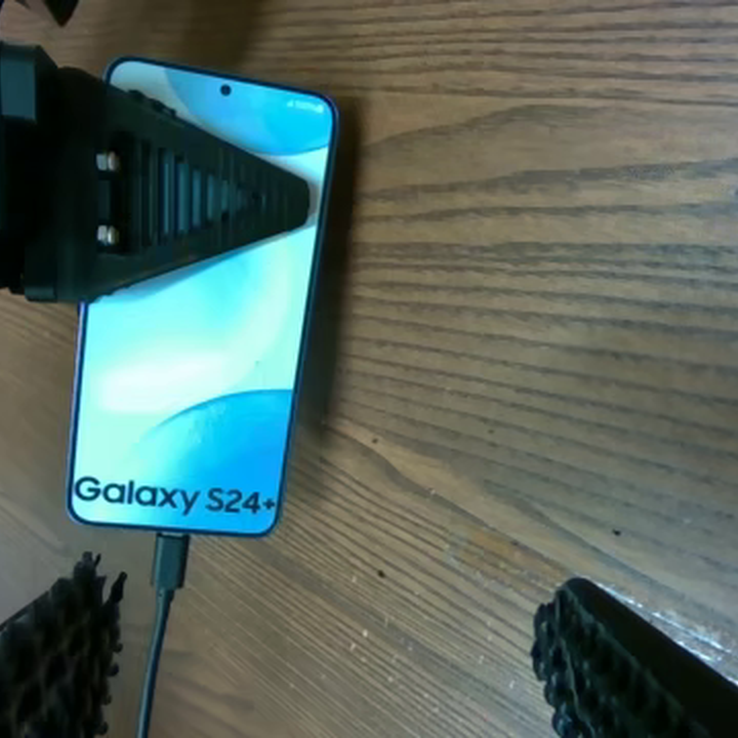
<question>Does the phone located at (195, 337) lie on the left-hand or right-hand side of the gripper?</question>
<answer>Left.</answer>
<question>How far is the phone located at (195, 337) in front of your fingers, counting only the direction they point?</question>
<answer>Around 140 mm.</answer>
